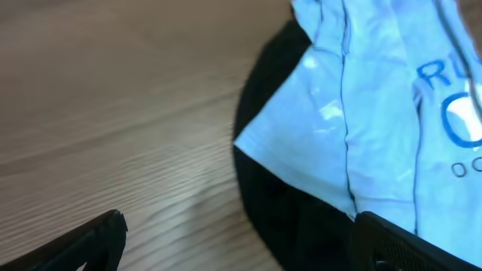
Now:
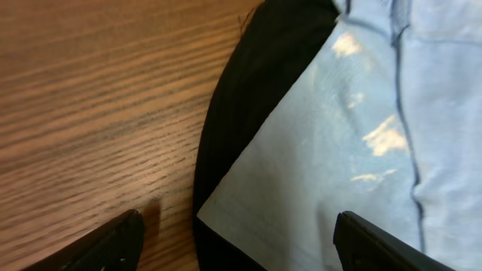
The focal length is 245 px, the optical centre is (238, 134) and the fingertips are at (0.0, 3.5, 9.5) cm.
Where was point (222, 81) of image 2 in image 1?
[246, 84]
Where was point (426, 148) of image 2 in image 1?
[353, 117]
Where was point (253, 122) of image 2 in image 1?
[261, 103]
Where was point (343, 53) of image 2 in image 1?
[309, 67]
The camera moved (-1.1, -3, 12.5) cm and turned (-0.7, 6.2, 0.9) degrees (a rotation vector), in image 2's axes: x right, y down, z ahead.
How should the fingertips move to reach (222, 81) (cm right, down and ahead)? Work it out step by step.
Match in image 1: (246, 84)
Lens distortion: small
With the camera's turn undone = (246, 84) rotated by (0.7, -6.2, -0.9) degrees = (219, 81)
Shift in x = 219 - 222 = -3 px, too small to triangulate
Depth: about 13.1 cm
Right of the camera = (x - centre x) * depth / focal length = (222 - 238) * 13.1 / 245 = -0.9 cm
Down from the camera = (y - centre y) * depth / focal length = (81 - 134) * 13.1 / 245 = -2.8 cm
Offset = (right, down, depth) - fingertips = (-0.9, -2.8, 13.1) - (0.0, 3.5, 9.5) = (-0.9, -6.3, 3.6) cm
Would closing now pinch that exact spot? no
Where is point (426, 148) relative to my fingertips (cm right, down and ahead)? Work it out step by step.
Match in image 1: (353, 117)
Lens distortion: small
With the camera's turn undone = (353, 117) rotated by (0.7, -6.2, -0.9) degrees = (322, 113)
Shift in x = 322 - 426 = -104 px
Pixels from centre = 322 - 238 = 84 px
Depth = (focal length * move right - pixels from centre * move ahead) / shift = (245 * (-1.1) - 84 * 12.5) / (-104) = (-269.5 - 1050) / (-104) = -1319.5 / (-104) = 12.7 cm
Right of the camera: about 9.9 cm
Down from the camera: about 0.7 cm
Offset = (right, down, depth) - fingertips = (9.9, 0.7, 12.7) - (0.0, 3.5, 9.5) = (9.9, -2.8, 3.2) cm
Would closing now pinch that exact spot? no
